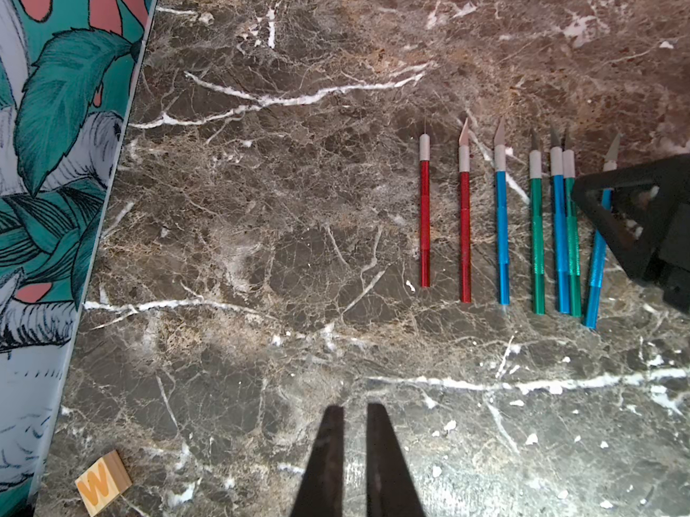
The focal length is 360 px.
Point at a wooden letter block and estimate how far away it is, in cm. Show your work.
Position in the image: (103, 481)
Edges: (89, 467), (115, 497)
Apparent span = sqrt((115 - 89)**2 + (497 - 467)**2) = 40 px
Real span ~ 3.0 cm
Depth = focal length * real span / apparent span = 360 * 3.0 / 40 = 27.0 cm
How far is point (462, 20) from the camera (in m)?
0.309
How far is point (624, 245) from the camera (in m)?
0.204
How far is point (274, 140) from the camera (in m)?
0.320
